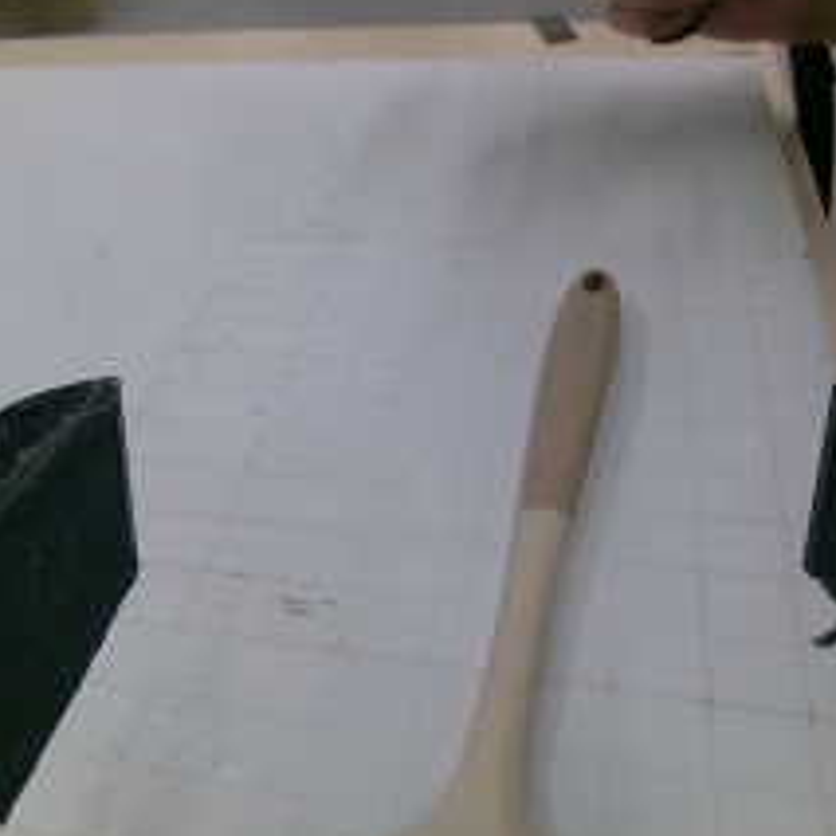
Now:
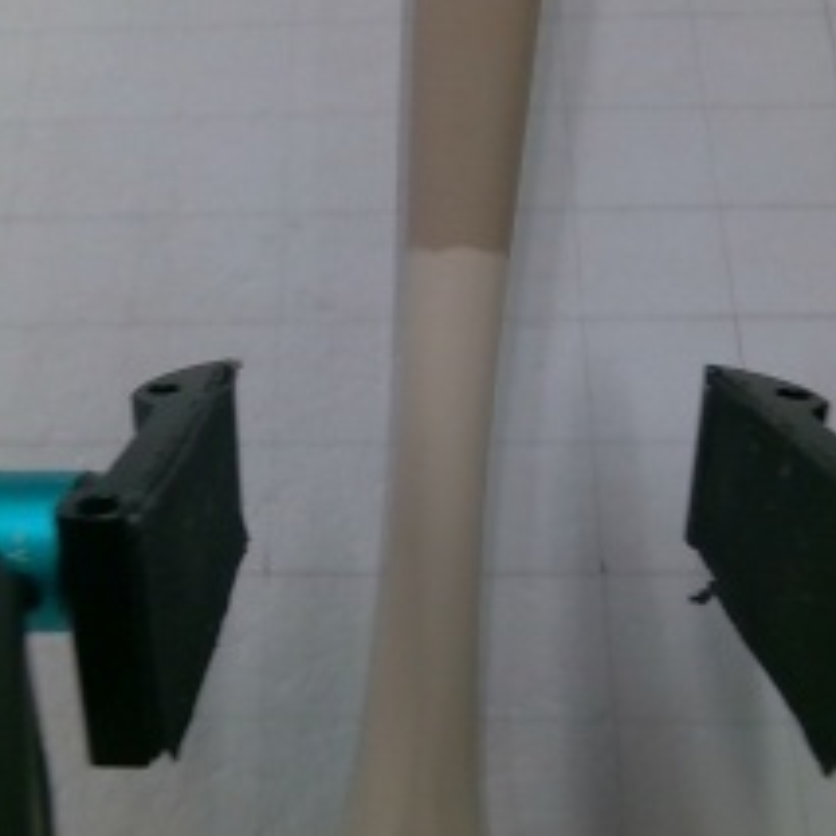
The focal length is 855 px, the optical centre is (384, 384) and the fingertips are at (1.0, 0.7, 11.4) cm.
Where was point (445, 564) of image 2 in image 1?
[522, 670]
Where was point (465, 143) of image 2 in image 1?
[555, 458]
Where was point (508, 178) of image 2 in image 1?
[577, 479]
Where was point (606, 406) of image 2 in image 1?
[622, 605]
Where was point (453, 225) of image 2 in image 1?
[545, 497]
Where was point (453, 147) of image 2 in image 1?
[548, 460]
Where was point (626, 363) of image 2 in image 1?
[635, 585]
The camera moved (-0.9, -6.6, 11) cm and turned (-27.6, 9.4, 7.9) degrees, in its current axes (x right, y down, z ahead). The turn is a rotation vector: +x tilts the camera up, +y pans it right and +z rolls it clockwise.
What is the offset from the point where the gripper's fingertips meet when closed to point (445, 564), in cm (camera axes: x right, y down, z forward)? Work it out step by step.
In image 1: (522, 670)
Lens distortion: small
Without the rotation = (522, 670) rotated by (27.6, -9.4, -7.9) degrees = (384, 235)
Shift in y = 235 - 564 = -329 px
Pixels from centre = 235 - 384 = -149 px
Depth = (focal length * move down - pixels from centre * move ahead) / shift = (855 * (-6.6) - (-149) * 11) / (-329) = (-5643 - (-1639)) / (-329) = -4004 / (-329) = 12.2 cm
Right of the camera = (x - centre x) * depth / focal length = (445 - 384) * 12.2 / 855 = 0.9 cm
Down from the camera = (y - centre y) * depth / focal length = (564 - 384) * 12.2 / 855 = 2.6 cm
Offset = (right, down, depth) - fingertips = (0.9, 2.6, 12.2) - (1.0, 0.7, 11.4) = (-0.1, 1.9, 0.8) cm
Between the fingers? no
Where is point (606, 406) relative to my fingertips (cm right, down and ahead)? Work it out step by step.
In image 1: (622, 605)
Lens distortion: small
Without the rotation = (622, 605) rotated by (27.6, -9.4, -7.9) degrees = (473, 160)
Shift in y = 160 - 406 = -246 px
Pixels from centre = 160 - 384 = -224 px
Depth = (focal length * move down - pixels from centre * move ahead) / shift = (855 * (-6.6) - (-224) * 11) / (-246) = (-5643 - (-2464)) / (-246) = -3179 / (-246) = 12.9 cm
Right of the camera = (x - centre x) * depth / focal length = (606 - 384) * 12.9 / 855 = 3.3 cm
Down from the camera = (y - centre y) * depth / focal length = (406 - 384) * 12.9 / 855 = 0.3 cm
Offset = (right, down, depth) - fingertips = (3.3, 0.3, 12.9) - (1.0, 0.7, 11.4) = (2.3, -0.4, 1.5) cm
Between the fingers? no
